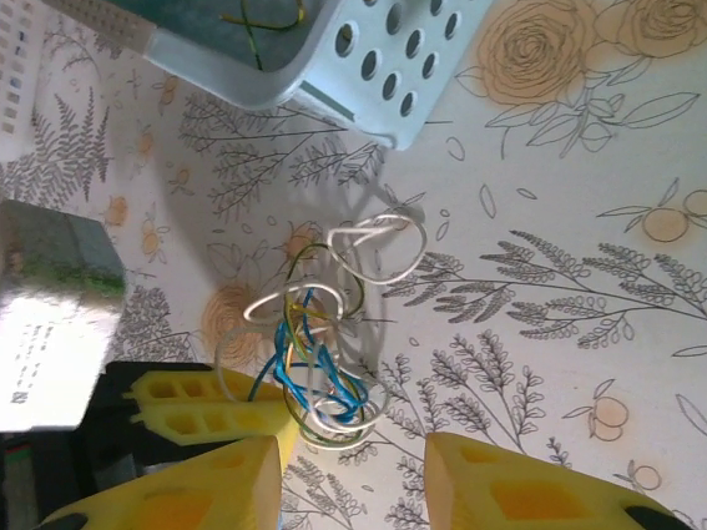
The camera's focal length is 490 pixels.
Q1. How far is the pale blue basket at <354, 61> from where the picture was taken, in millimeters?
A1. Roughly 138 millimeters.

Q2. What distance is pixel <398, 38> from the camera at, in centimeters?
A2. The depth is 14.8 centimeters.

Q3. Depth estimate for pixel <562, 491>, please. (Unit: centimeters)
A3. About 6.9 centimeters from the camera.

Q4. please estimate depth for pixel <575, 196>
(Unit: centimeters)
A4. Somewhere near 16.3 centimeters.

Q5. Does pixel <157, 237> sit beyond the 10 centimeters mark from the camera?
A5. Yes

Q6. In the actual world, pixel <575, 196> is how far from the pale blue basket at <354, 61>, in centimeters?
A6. 8.5 centimeters or so.

